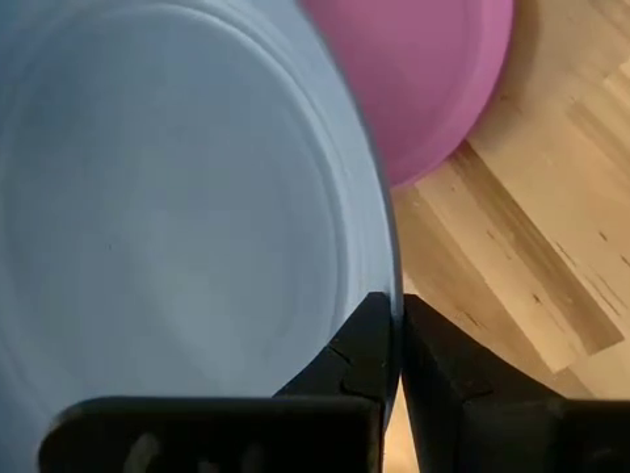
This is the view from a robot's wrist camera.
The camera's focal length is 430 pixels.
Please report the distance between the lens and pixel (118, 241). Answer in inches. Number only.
6.5

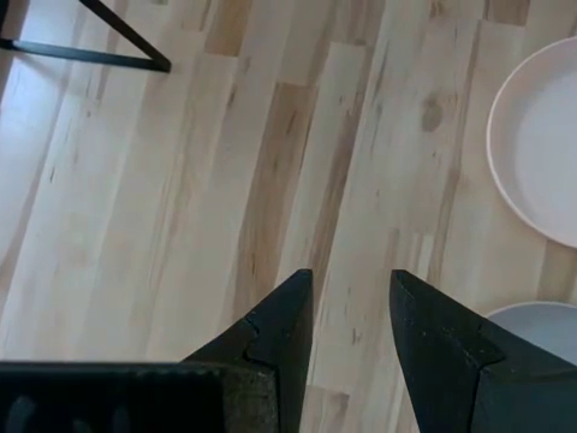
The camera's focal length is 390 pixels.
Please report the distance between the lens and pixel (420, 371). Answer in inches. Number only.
3.1

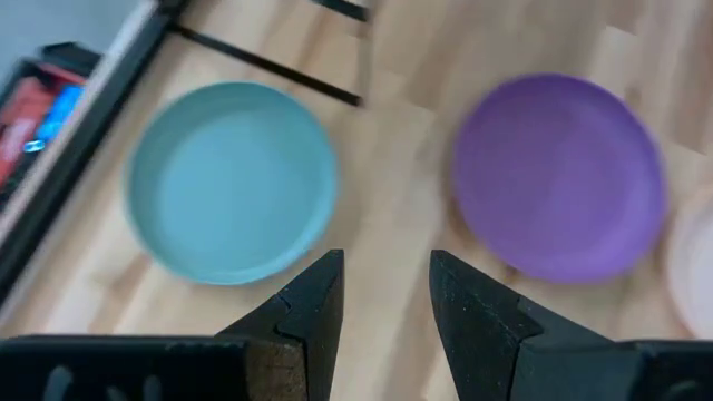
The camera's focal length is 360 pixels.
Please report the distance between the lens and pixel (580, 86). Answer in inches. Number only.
13.8

